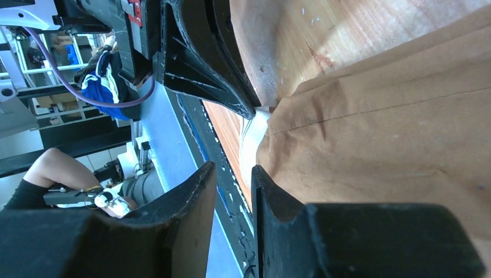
the brown cloth located at column 377, row 137 side relative to gripper (left/right): right
the brown cloth located at column 377, row 137 approach depth from fingertips: 0.9 centimetres
